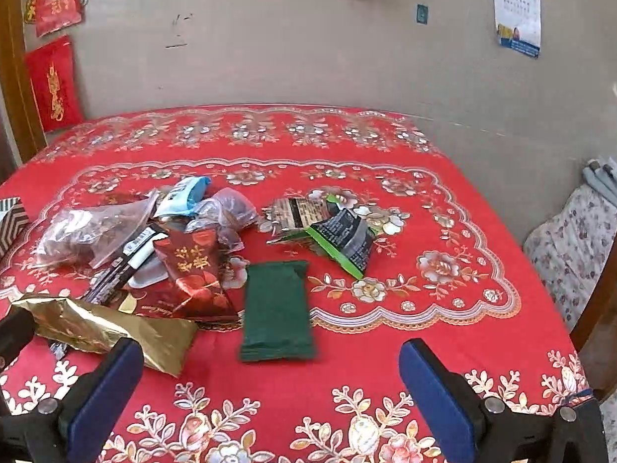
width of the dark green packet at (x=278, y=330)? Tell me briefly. Around 4.7 cm across.
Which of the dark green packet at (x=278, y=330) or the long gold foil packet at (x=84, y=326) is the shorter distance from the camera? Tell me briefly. the long gold foil packet
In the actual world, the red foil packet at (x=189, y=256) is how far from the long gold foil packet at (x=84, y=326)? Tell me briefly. 9.6 cm or so.
